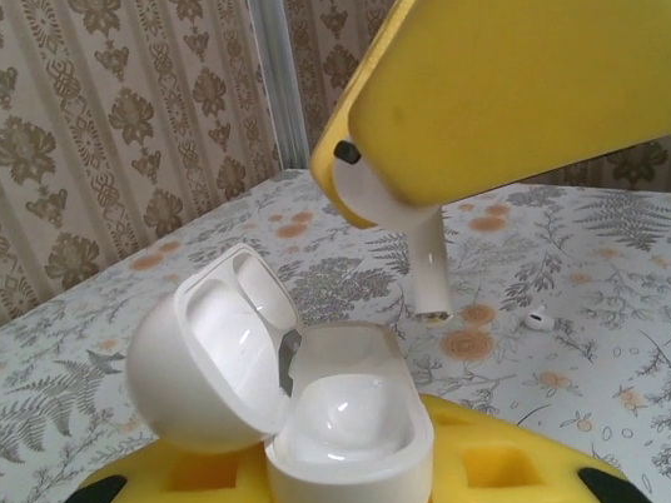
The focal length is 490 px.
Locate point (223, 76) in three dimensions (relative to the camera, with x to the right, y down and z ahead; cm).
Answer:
(-17.3, -26.9, 74.5)

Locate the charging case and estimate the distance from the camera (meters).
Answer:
[344,438], 0.060 meters

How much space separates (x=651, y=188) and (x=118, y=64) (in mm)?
695

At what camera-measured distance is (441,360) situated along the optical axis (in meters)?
0.37

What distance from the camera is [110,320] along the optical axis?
491mm

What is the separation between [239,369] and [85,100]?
613mm

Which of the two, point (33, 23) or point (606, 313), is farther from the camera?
point (33, 23)

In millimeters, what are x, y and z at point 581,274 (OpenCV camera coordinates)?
(223, 21, 437)

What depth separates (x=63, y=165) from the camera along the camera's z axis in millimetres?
559

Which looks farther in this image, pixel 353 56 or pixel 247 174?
pixel 247 174

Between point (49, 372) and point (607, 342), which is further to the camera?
point (49, 372)

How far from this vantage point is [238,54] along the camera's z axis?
76.4 cm

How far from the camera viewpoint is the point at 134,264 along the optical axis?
0.60 meters

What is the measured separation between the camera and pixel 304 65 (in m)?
0.81

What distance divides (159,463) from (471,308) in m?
0.38

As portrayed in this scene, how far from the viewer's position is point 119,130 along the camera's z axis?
0.61 metres

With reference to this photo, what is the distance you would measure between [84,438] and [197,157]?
18.21 inches

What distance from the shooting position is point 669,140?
0.58m
